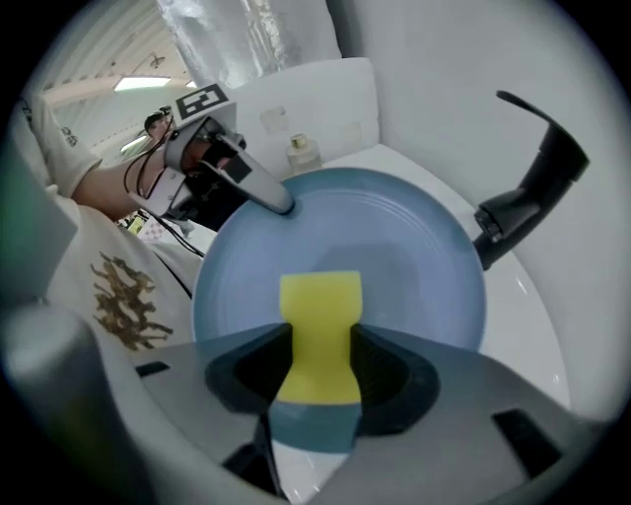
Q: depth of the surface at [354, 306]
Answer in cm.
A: 9.7
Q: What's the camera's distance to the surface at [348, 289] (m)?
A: 0.099
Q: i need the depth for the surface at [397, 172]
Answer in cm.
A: 26.3
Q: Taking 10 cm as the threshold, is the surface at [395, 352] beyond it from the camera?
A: no
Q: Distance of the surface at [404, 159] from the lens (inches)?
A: 10.8
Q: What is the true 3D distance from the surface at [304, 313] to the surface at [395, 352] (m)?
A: 0.063
